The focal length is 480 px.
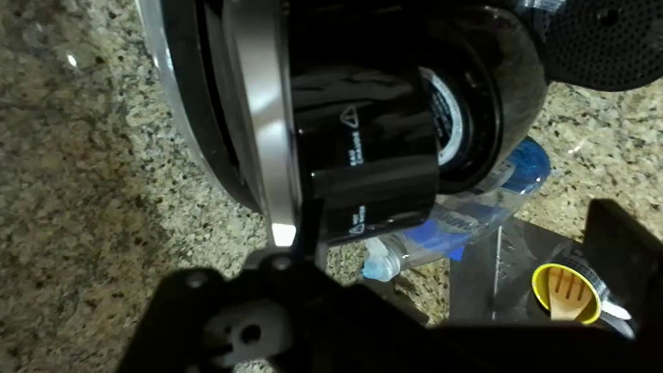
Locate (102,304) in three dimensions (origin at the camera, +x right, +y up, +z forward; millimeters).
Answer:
(-221, -114, 491)

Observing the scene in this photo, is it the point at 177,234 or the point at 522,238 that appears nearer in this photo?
the point at 177,234

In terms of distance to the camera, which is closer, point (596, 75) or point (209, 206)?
point (596, 75)

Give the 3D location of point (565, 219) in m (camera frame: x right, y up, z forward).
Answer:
(0.256, -0.036, 0.511)

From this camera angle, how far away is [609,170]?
1.481ft

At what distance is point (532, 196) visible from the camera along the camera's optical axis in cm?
53.1

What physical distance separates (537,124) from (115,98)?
0.41 m

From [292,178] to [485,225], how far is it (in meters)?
0.30

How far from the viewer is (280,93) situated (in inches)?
7.42

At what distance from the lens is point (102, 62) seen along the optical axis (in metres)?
0.41

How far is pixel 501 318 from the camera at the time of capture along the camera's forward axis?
0.94 metres

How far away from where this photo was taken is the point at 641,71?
363mm

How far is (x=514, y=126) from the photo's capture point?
8.72 inches

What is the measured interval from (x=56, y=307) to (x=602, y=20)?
0.54 m

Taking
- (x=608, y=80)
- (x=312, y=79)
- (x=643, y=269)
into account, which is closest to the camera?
(x=643, y=269)

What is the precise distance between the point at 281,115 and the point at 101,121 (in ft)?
0.99

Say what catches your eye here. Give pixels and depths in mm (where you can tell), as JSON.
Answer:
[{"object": "pale ring", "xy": [454, 123]}, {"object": "lid", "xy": [332, 115], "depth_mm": 192}]

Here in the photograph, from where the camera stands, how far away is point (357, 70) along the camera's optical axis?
198mm
